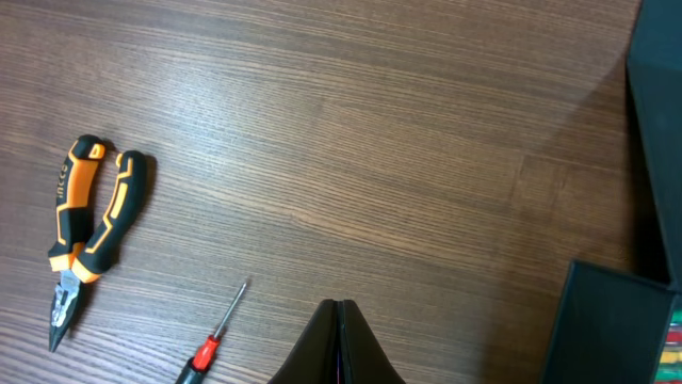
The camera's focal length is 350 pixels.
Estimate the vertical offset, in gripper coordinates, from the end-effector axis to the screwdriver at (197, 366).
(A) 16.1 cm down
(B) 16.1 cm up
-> (A) 16.1 cm down
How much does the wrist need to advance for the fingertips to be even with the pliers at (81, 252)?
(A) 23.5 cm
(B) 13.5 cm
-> (B) 13.5 cm
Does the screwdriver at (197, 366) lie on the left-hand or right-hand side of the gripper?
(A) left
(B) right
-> (A) left
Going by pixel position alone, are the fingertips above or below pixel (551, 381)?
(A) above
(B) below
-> (A) above
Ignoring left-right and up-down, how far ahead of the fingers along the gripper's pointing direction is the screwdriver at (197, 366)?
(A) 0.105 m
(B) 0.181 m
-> (A) 0.105 m
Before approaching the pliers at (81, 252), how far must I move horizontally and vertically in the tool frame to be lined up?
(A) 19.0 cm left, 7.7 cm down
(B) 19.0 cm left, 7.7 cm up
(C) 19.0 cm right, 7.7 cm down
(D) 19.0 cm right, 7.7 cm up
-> (A) 19.0 cm left, 7.7 cm down
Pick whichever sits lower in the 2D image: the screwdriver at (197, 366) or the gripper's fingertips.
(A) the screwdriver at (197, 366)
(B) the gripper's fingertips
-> (A) the screwdriver at (197, 366)
